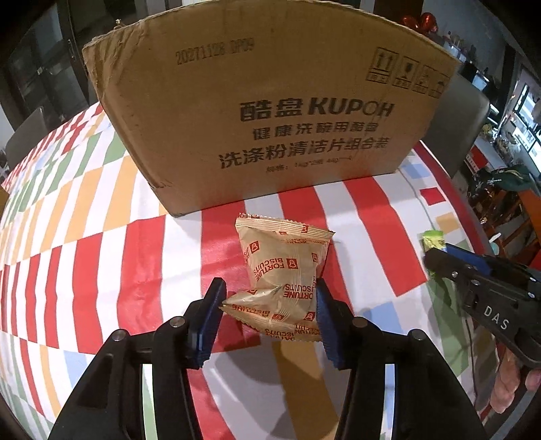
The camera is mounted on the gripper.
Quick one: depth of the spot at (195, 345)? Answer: It's roughly 6.7 centimetres from the lens.
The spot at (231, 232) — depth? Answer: About 15.9 centimetres from the camera.
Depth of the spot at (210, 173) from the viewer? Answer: 13.0 centimetres.
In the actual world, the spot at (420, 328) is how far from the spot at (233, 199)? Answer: Estimated: 19.0 centimetres.
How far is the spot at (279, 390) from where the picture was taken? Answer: Roughly 10.7 centimetres.
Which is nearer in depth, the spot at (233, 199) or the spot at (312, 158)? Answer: Going with the spot at (312, 158).
